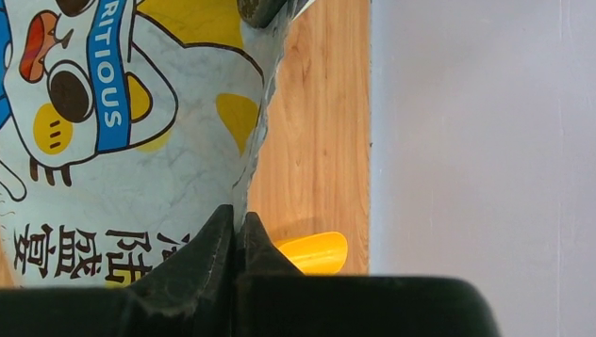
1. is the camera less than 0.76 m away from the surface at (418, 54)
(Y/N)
Y
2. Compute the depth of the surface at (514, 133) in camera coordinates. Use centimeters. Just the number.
51.7
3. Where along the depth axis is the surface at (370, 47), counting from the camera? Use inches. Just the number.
24.9
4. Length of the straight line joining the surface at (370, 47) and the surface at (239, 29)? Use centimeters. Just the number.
52.6
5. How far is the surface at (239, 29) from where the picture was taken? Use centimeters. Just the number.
14.0
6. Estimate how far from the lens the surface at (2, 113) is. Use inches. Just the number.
6.7
